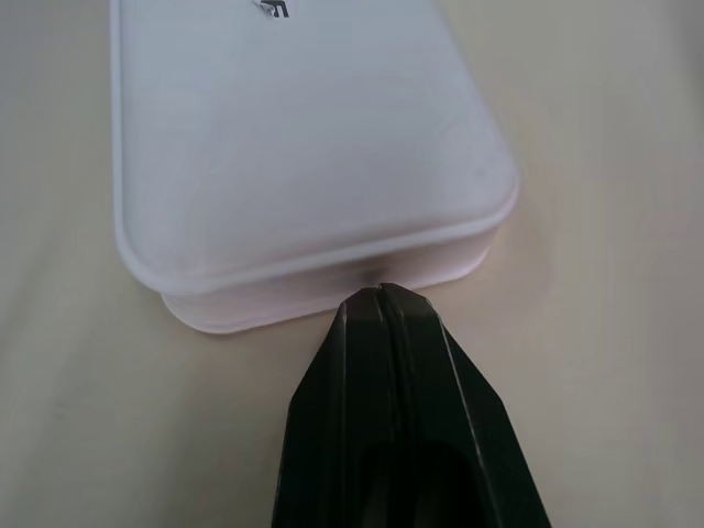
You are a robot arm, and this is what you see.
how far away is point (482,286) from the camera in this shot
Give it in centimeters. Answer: 10.9
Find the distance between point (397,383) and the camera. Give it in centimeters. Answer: 6.2
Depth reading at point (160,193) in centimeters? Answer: 9.0
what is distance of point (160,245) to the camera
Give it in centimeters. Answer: 8.5
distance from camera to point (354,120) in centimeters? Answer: 9.8
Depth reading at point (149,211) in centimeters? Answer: 8.9
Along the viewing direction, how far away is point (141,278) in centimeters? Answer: 8.4
